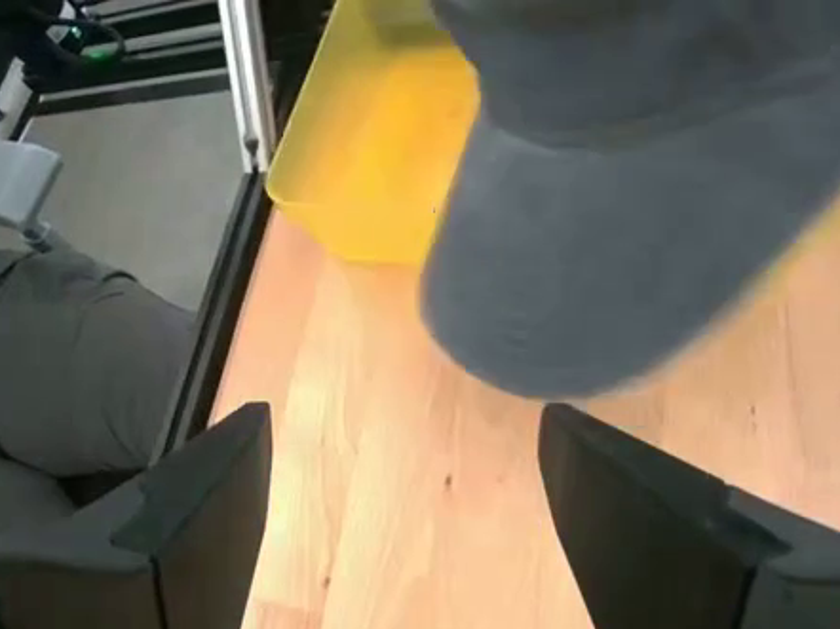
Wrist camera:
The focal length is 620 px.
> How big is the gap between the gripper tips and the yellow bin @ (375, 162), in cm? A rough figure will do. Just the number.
32
